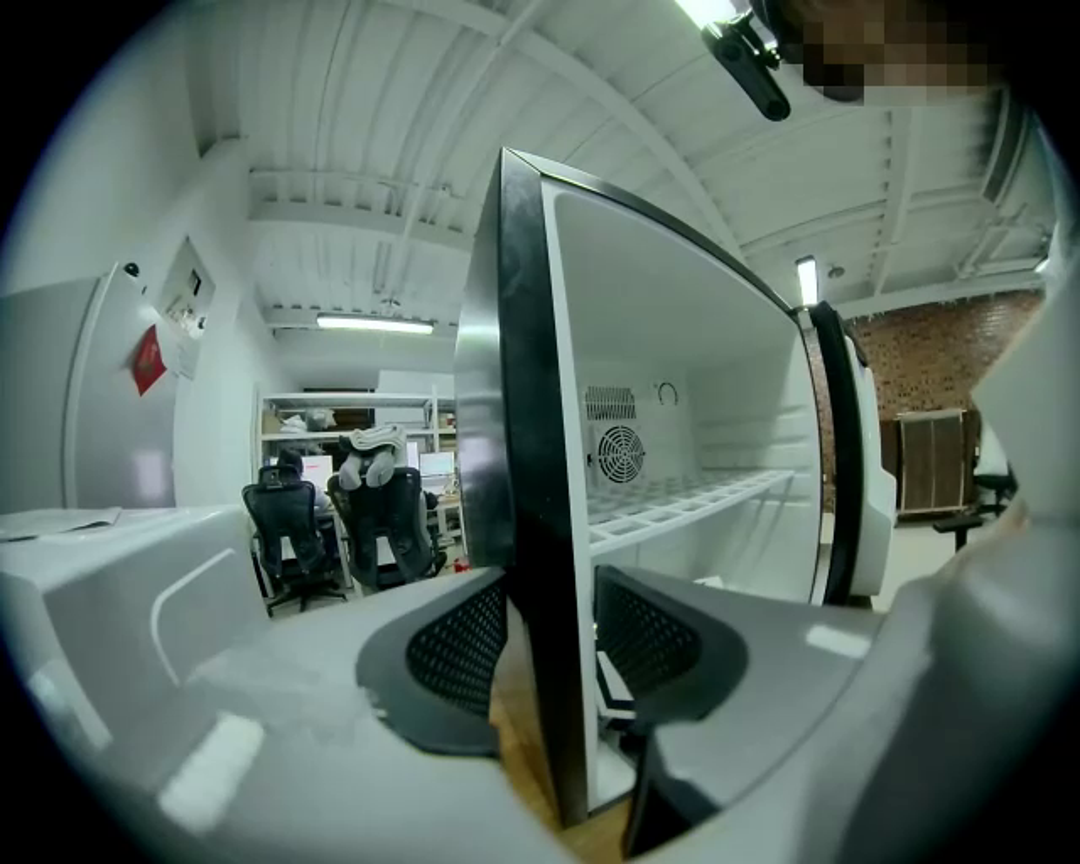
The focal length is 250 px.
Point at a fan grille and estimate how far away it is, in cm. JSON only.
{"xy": [620, 454], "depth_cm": 34.5}
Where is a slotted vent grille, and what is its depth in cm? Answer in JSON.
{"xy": [604, 404], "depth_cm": 35.6}
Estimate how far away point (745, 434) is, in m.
0.336
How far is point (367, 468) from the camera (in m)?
1.126
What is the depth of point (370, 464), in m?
1.135
